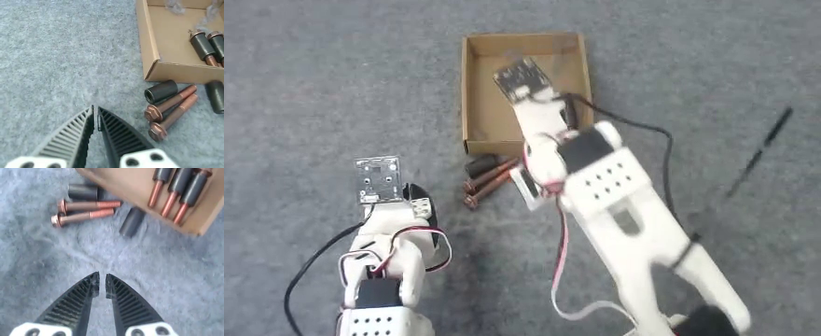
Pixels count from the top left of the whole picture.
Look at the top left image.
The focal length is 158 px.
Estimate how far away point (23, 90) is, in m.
0.185
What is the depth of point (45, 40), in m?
0.225
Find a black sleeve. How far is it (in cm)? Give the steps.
Position in the image: (161, 90)
Edges: (145, 98), (176, 85)
Span in the image = sqrt((176 - 145)^2 + (98 - 85)^2) = 34 px
Actual span: about 3.9 cm
Distance from the camera = focal length * actual span / span in the image = 158 * 3.9 / 34 = 18.1 cm
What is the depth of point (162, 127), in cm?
15.6
